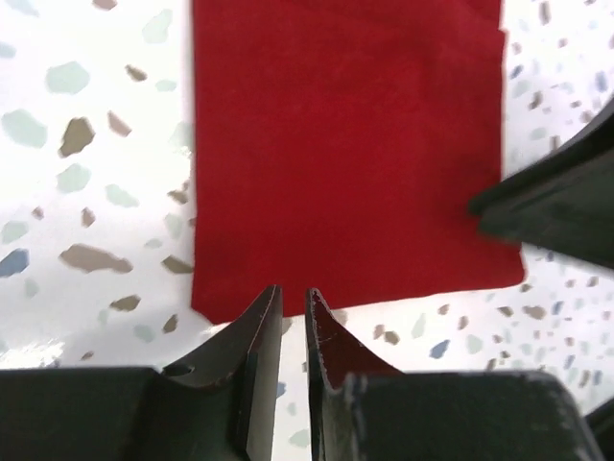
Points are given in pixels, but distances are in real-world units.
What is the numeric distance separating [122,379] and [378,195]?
0.735 feet

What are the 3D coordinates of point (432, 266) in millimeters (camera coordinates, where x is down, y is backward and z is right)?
(24, -271, 86)

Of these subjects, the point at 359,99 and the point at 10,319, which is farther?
the point at 359,99

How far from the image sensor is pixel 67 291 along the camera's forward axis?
17.7cm

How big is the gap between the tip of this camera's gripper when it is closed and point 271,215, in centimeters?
7.8

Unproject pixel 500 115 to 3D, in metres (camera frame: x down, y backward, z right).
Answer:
(-0.095, -0.298, 0.150)

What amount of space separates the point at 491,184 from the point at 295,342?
0.19 meters

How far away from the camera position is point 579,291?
363 mm

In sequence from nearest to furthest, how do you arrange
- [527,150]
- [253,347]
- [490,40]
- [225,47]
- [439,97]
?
1. [253,347]
2. [225,47]
3. [439,97]
4. [490,40]
5. [527,150]

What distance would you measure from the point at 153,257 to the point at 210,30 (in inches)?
4.96

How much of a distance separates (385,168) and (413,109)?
1.81 inches

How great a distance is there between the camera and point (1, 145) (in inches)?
6.51

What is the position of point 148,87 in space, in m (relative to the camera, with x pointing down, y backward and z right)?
(-0.075, -0.191, -0.085)

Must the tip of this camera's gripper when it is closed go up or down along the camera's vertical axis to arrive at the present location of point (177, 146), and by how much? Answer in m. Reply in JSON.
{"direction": "up", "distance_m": 0.071}

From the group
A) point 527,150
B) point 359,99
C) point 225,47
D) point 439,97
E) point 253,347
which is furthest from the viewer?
point 527,150

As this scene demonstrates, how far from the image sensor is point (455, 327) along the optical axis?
29.0cm

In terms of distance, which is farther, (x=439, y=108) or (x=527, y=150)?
(x=527, y=150)

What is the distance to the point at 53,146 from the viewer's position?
17.4cm

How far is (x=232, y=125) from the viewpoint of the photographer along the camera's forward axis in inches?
8.12

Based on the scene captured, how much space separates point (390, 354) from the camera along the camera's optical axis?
0.26 meters

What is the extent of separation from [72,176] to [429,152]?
0.22m

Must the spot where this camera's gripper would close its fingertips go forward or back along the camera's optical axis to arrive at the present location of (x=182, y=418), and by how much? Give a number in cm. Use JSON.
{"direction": "back", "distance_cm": 10.3}

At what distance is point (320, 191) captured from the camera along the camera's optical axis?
0.23 m

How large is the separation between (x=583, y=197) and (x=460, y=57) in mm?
148

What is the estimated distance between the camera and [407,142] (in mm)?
253

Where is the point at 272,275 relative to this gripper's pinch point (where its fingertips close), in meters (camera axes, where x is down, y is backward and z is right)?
(0.000, -0.071, -0.015)

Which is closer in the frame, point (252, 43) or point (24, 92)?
point (24, 92)
